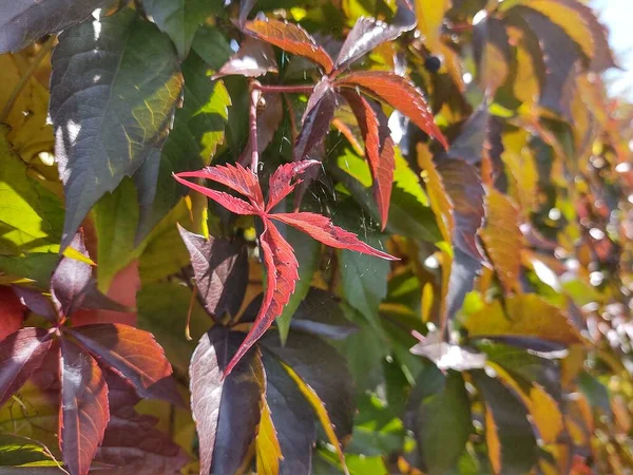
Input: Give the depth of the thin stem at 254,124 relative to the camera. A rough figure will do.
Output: Looks like 304 mm.
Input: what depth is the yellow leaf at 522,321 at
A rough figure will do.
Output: I'd estimate 453 mm.
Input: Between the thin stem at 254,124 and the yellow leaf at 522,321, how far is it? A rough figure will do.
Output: Estimated: 219 mm.
